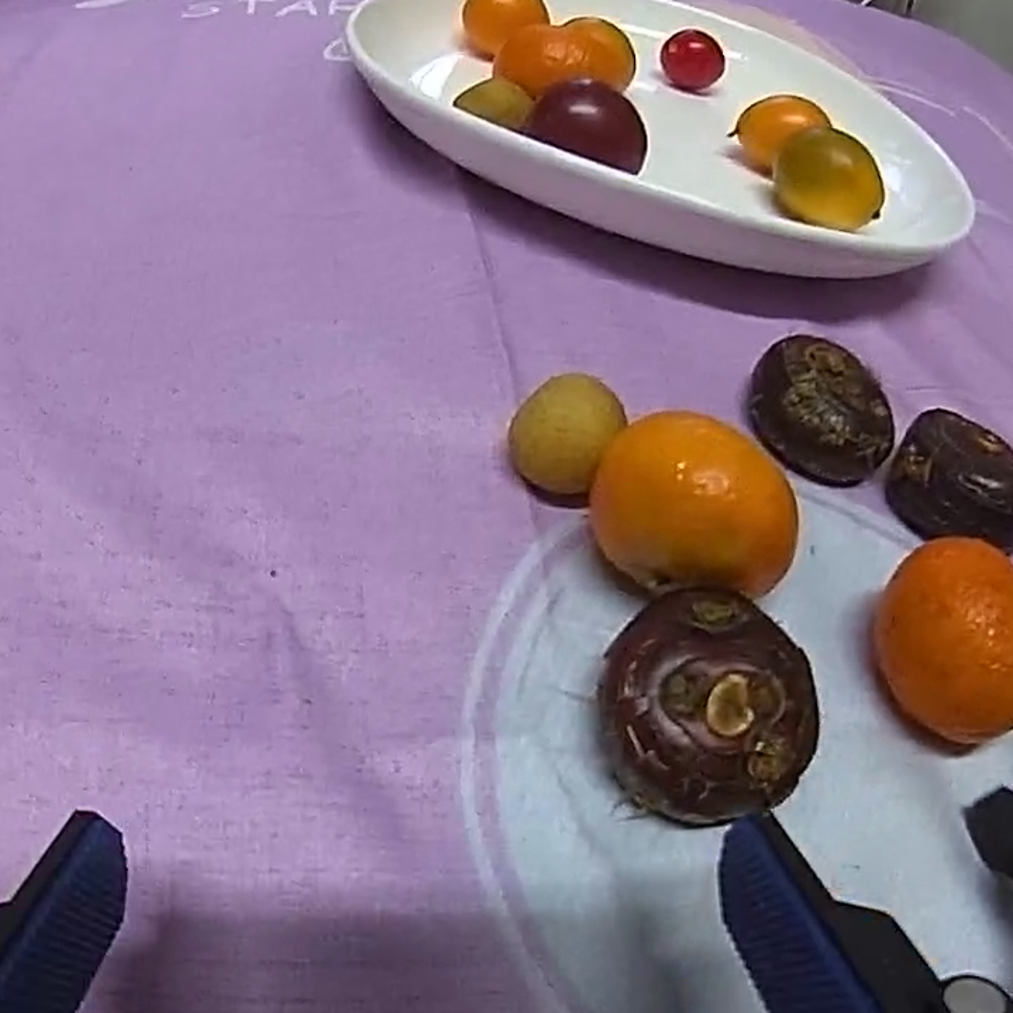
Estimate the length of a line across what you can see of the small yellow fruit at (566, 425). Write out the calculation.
True span ≈ 2.8 cm
Edge pixels: (532, 486), (594, 378)
Span in pixels = √((594 − 532)² + (486 − 378)²) = 125 px
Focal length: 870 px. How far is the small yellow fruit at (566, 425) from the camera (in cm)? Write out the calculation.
Depth = focal length × true span ÷ span in pixels = 870 × 2.8 ÷ 125 = 19.5 cm
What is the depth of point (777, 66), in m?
0.347
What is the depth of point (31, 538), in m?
0.169
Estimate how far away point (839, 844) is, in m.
0.150
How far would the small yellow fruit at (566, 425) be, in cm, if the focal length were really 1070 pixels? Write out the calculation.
Depth = focal length × true span ÷ span in pixels = 1070 × 2.8 ÷ 125 = 24.0 cm
